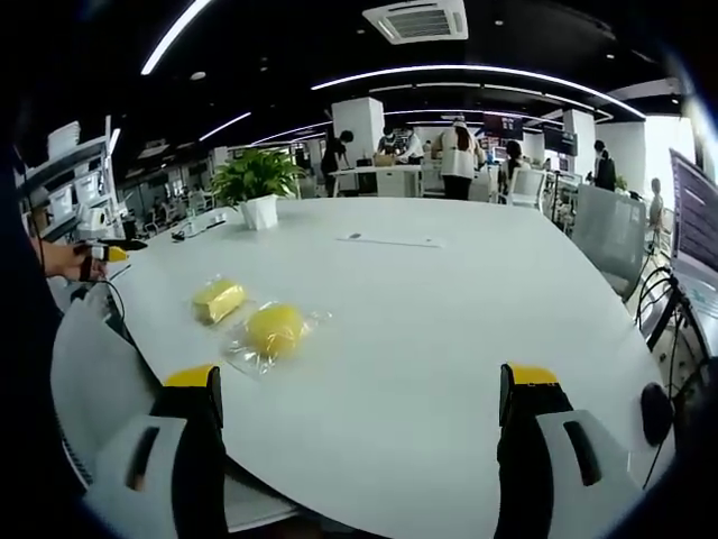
Report the depth value at the spot at (205, 352). Measure in meters. Answer in a sentence.
Answer: Measured from the camera, the spot at (205, 352) is 0.292 m away.
Please compute the straight-line distance between the spot at (489, 128) and the spot at (331, 245). Measure in meters. Answer in a sentence.
Answer: The spot at (331, 245) lies at a distance from the spot at (489, 128) of about 3.008 m.
how far away is the spot at (515, 355) from the camera in this shot
Measure in meters. Answer in a sentence.
Answer: The distance between the camera and the spot at (515, 355) comes out to 0.248 m.
Checking: how far is the spot at (331, 245) from my camera right now, in meters? Answer in a sentence.
Answer: From where the picture was taken, the spot at (331, 245) is about 0.661 m away.
How far into the scene is the spot at (489, 128), counting from the camera, in meters? Answer in a sentence.
Answer: The distance between the lens and the spot at (489, 128) is 2.375 m.
